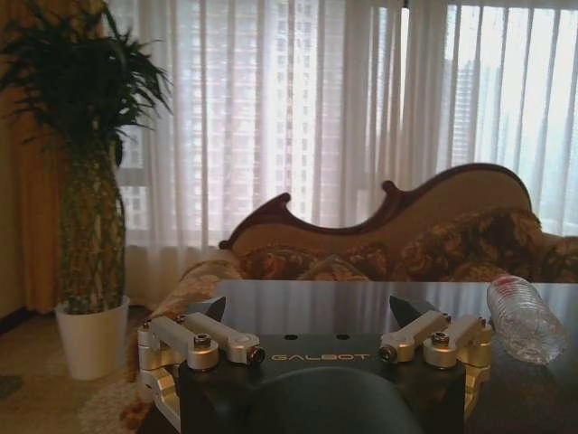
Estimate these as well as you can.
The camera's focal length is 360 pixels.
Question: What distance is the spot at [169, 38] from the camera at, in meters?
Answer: It's about 2.300 meters away.

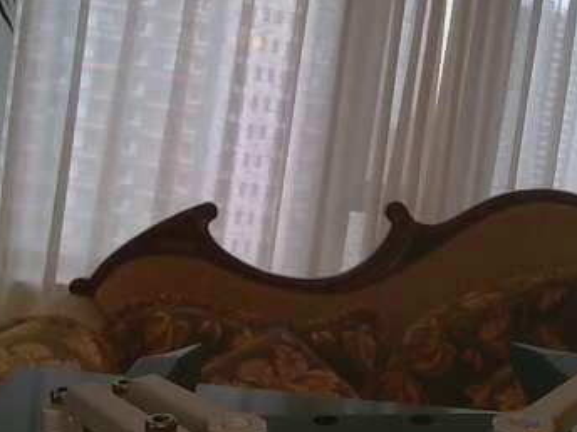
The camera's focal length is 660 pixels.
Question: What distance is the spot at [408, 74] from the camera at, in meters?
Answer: It's about 2.517 meters away.

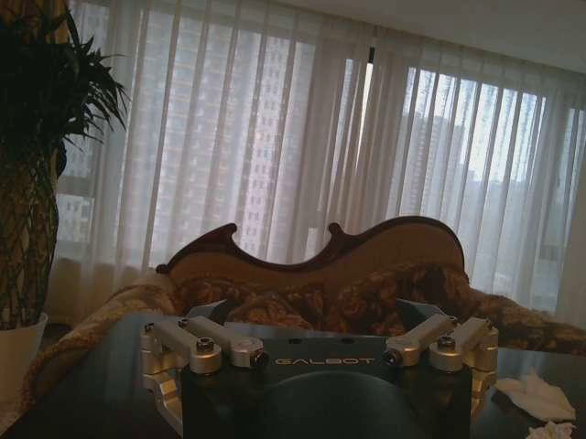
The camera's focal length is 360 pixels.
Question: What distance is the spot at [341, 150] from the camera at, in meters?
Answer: It's about 2.547 meters away.

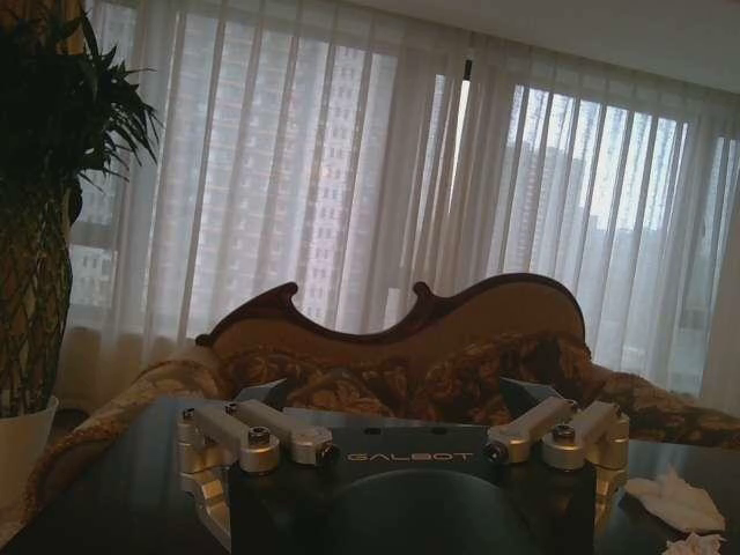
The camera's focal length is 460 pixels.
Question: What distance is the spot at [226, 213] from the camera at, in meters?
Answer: It's about 2.372 meters away.

